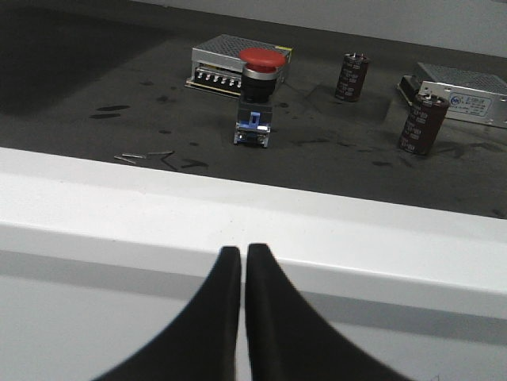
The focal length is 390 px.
Tell me whether the jaws would still fall short of the dark stain at (123, 106) once pushed 0.7 meters along their axis. True or false?
Answer: False.
Gripper needs to go left or right to reach the dark stain at (123, 106)?
Answer: left
